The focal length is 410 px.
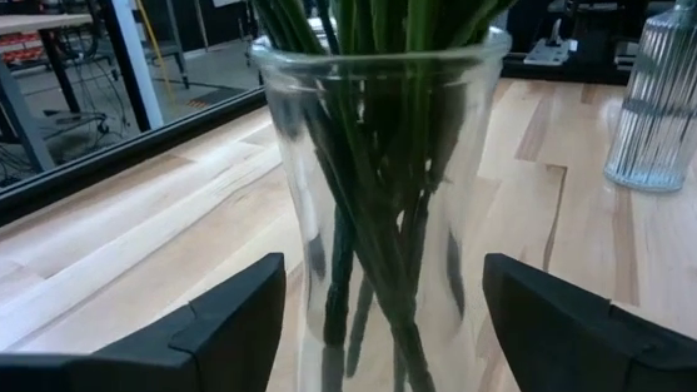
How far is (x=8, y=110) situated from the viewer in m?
1.950

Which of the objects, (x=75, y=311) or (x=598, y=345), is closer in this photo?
(x=598, y=345)

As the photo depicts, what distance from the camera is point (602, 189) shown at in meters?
0.298

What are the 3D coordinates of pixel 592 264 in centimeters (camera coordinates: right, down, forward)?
(13.8, 3.9, 22.7)

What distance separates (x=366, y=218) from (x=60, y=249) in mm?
275

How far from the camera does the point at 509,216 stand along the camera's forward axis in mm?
275

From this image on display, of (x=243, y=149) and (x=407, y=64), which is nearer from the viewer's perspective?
(x=407, y=64)

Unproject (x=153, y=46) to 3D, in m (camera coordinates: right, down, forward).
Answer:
(-1.842, -1.405, 3.816)

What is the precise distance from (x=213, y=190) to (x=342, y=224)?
0.271m

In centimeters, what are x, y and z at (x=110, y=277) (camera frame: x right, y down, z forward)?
(-14.3, 4.9, 24.2)

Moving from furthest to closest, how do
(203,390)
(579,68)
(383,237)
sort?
(579,68)
(383,237)
(203,390)

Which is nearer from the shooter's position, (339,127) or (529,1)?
(339,127)

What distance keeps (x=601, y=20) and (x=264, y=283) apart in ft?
1.959

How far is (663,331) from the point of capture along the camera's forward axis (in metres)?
0.065

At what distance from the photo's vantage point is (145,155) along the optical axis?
39.3 cm

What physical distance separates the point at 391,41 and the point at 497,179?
0.277 m

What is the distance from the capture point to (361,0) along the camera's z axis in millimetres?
67

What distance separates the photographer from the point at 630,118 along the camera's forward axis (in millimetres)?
289

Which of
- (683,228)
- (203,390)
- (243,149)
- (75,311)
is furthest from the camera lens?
(243,149)

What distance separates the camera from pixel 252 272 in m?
0.091

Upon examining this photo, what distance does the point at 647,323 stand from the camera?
67 millimetres

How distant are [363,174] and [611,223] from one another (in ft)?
0.825

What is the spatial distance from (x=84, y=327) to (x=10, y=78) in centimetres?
229.5
